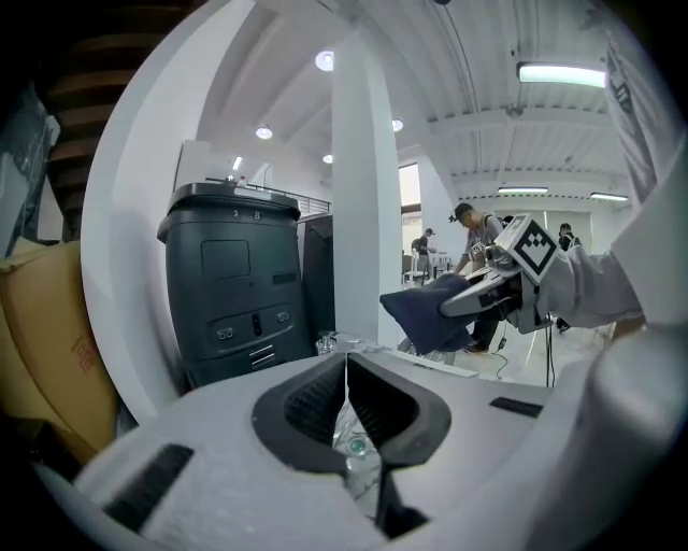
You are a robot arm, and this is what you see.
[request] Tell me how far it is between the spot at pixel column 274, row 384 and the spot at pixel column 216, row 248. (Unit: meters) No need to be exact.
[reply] I get 0.54 m.
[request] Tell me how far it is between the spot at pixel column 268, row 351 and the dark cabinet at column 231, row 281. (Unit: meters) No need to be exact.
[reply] I get 0.31 m.
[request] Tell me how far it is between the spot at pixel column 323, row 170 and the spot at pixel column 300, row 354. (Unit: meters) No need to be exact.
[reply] I get 6.85 m.
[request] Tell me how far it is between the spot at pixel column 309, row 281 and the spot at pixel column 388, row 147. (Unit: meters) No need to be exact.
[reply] I get 0.84 m.
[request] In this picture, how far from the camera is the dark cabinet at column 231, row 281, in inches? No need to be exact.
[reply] It's about 19 in away.
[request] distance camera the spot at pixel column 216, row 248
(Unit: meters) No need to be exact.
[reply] I'd estimate 0.43 m.
